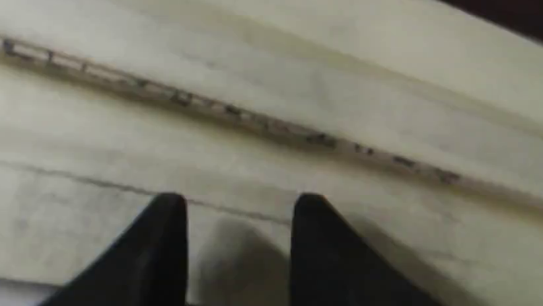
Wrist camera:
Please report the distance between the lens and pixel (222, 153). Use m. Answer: I'd estimate 0.138 m.
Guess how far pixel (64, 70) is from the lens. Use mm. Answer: That's 132 mm.
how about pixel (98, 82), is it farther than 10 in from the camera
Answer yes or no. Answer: no
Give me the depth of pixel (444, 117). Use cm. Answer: Somewhere near 11.5 cm.
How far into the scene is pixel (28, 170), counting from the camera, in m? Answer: About 0.147 m.
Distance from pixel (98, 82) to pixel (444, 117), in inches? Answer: I'd say 2.9 in.
